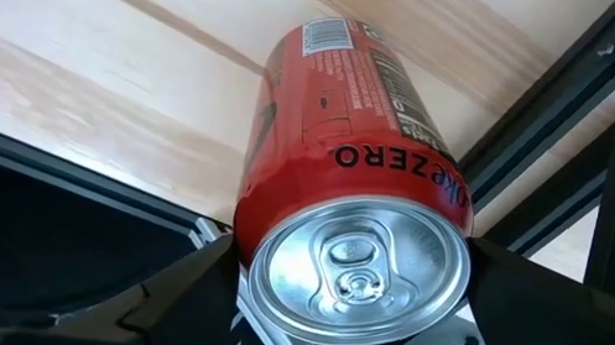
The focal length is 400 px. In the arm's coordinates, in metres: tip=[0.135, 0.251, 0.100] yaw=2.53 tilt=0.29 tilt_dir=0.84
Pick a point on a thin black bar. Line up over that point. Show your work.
Thin black bar: at (587, 73)
Where the gripper would land: (354, 253)
Gap right in the image ≈ 0.110 m
Gap up in the image ≈ 0.012 m
Image right, in the arm's axes = (cos(yaw), sin(yaw)) = (cos(2.53), sin(2.53)) = (-0.819, 0.574)
Image up, in the arm's axes = (-sin(yaw), cos(yaw)) = (-0.574, -0.819)
Move = gap right × image right + gap up × image up = 0.110 × (-0.819, 0.574) + 0.012 × (-0.574, -0.819) = (-0.097, 0.053) m
Target = tip + move = (0.135, 0.251) + (-0.097, 0.053) = (0.038, 0.304) m
Length of the move = √((-0.097)² + 0.053²) = 0.111 m
Lined up to begin with (within 0.02 m)? 0.111 ≥ 0.02, so no
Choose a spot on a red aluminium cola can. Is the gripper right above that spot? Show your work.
Red aluminium cola can: at (353, 218)
Where the gripper would land: (354, 253)
Gap right in the image ≈ -0.001 m
Gap up in the image ≈ 0.021 m
Image right, in the arm's axes = (cos(yaw), sin(yaw)) = (cos(2.53), sin(2.53)) = (-0.819, 0.574)
Image up, in the arm's axes = (-sin(yaw), cos(yaw)) = (-0.574, -0.819)
Move = gap right × image right + gap up × image up = -0.001 × (-0.819, 0.574) + 0.021 × (-0.574, -0.819) = (-0.011, -0.018) m
Target = tip + move = (0.135, 0.251) + (-0.011, -0.018) = (0.124, 0.233) m
Length of the move = √((-0.011)² + (-0.018)²) = 0.021 m
Lined up (within 0.02 m)? 0.021 ≥ 0.02, so no
